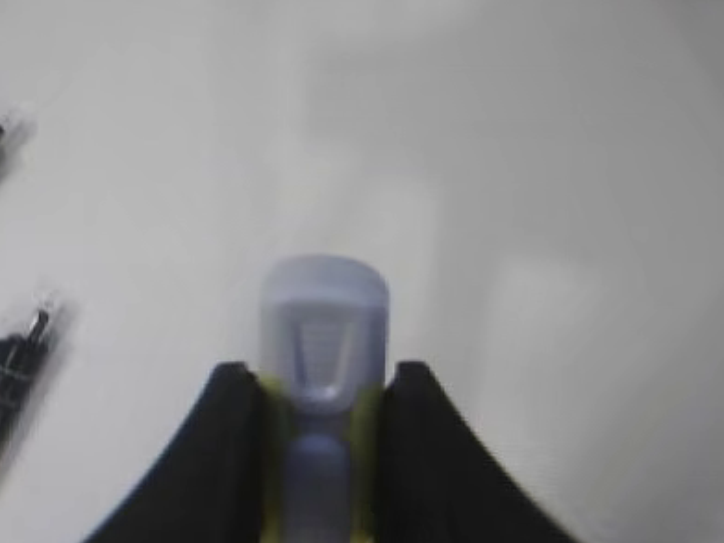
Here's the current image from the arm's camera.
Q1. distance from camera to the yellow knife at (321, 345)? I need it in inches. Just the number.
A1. 4.2

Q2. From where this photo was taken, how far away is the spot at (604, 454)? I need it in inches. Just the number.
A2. 8.9

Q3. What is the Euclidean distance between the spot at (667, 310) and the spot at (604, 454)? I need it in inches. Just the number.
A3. 1.5

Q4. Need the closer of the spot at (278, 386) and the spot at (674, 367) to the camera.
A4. spot at (278, 386)

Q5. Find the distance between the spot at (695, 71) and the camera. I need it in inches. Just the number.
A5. 8.8

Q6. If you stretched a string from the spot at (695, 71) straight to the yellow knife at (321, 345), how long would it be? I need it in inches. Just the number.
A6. 6.2

